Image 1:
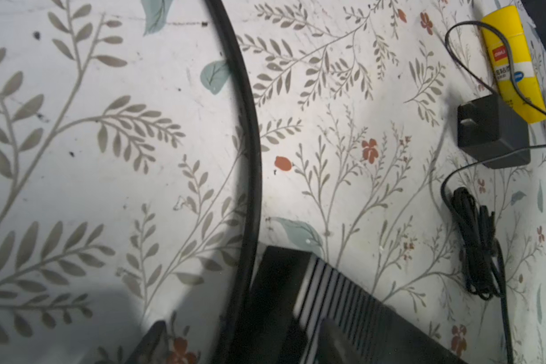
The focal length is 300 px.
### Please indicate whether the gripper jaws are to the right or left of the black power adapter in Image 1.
Left

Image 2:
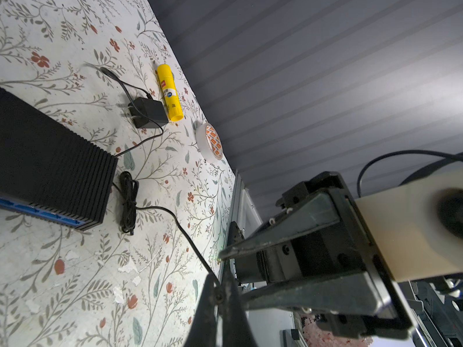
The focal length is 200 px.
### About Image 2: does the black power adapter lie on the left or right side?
Left

